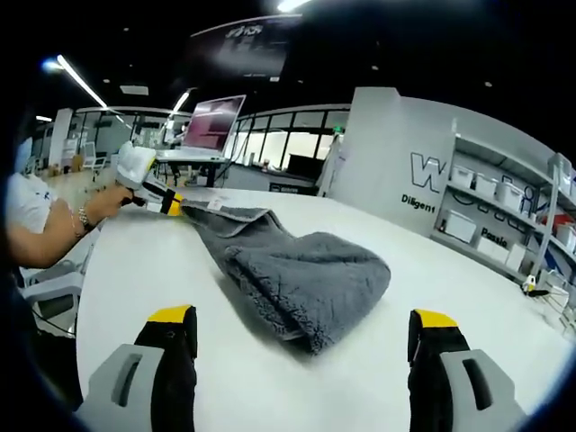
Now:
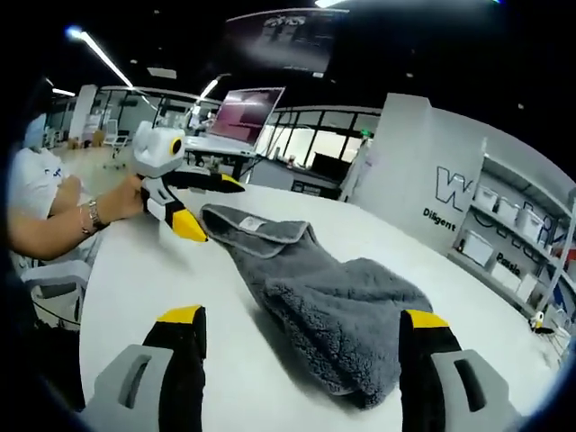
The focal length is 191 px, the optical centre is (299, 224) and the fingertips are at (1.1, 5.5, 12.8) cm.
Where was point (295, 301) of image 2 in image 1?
[244, 258]
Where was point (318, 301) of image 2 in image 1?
[265, 259]
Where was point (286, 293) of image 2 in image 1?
[237, 253]
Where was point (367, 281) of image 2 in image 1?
[319, 248]
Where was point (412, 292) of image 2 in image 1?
[364, 255]
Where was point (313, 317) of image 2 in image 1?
[258, 268]
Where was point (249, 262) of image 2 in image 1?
[216, 242]
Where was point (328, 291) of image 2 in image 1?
[279, 255]
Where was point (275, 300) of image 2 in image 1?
[232, 262]
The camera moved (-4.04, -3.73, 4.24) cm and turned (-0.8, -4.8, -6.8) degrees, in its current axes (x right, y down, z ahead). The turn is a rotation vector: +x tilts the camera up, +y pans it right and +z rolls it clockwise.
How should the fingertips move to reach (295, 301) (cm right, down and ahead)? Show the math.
In image 1: (244, 258)
Lens distortion: small
Without the rotation = (244, 258) rotated by (0.8, 4.8, 6.8) degrees = (258, 249)
Shift in y = 249 - 301 = -52 px
Pixels from centre = 249 - 224 = 25 px
Depth = (focal length · move down - pixels from centre · move ahead) / shift = (191 · (-3.73) - 25 · 4.24) / (-52) = (-712.43 - 106) / (-52) = -818.43 / (-52) = 15.7 cm
Right of the camera ≈ -0.4 cm
Down from the camera ≈ 6.8 cm
From the fingertips = (right, down, depth) - fingertips = (-0.4, 6.8, 15.7) - (1.1, 5.5, 12.8) = (-1.5, 1.3, 2.9) cm
Between the fingers? no
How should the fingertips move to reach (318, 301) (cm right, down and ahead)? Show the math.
In image 1: (265, 259)
Lens distortion: too large to triangulate
Depth by eye ≈ 15.8 cm
Right of the camera ≈ 1.6 cm
Down from the camera ≈ 6.8 cm
From the fingertips = (right, down, depth) - fingertips = (1.6, 6.8, 15.8) - (1.1, 5.5, 12.8) = (0.5, 1.3, 3.0) cm
Between the fingers? no
